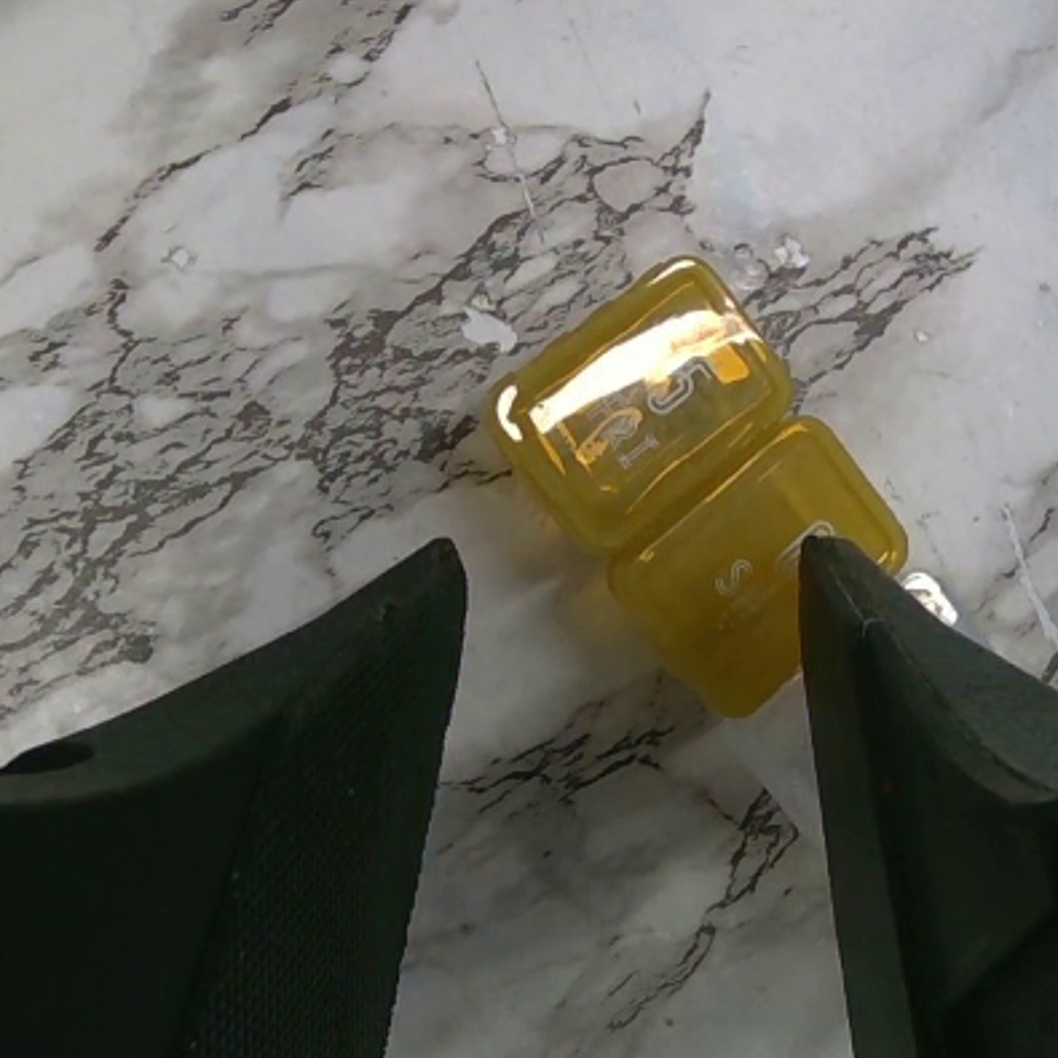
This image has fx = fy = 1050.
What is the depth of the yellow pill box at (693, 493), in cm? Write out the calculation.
True span ≈ 3.3 cm
Edge pixels: (611, 558), (786, 421)
Span in pixels = √((786 - 611)² + (558 - 421)²) = 222 px
Depth = focal length × true span / span in pixels = 1050 × 3.3 / 222 = 15.6 cm
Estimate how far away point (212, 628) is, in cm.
14.9
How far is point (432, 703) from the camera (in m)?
0.126
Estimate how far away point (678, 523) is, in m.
0.147
